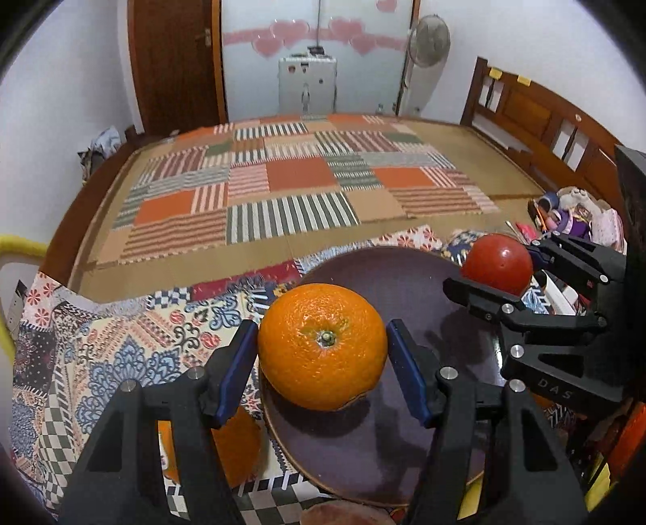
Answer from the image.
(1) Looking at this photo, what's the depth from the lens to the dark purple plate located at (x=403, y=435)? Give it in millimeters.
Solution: 123 millimetres
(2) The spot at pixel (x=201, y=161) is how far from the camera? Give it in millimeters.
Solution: 715 millimetres
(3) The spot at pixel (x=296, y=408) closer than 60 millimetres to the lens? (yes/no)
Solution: no
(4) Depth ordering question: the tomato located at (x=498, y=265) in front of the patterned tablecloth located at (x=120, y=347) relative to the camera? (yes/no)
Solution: yes
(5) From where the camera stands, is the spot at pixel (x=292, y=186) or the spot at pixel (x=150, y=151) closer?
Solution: the spot at pixel (x=292, y=186)
